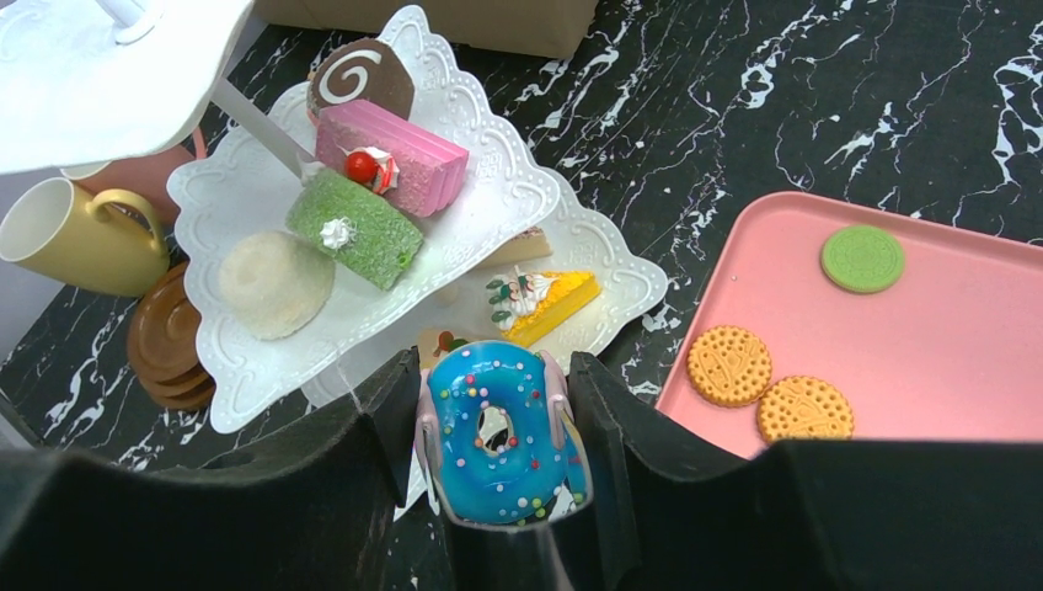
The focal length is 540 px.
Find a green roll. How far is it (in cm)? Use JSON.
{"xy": [358, 224], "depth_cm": 23.2}
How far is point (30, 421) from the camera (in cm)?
49.2
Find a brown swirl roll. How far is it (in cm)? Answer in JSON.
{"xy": [360, 75], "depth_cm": 28.3}
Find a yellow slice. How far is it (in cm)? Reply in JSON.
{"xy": [549, 303], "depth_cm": 34.4}
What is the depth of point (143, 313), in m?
0.449
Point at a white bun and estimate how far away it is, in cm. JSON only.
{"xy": [276, 287], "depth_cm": 25.5}
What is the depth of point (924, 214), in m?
0.331
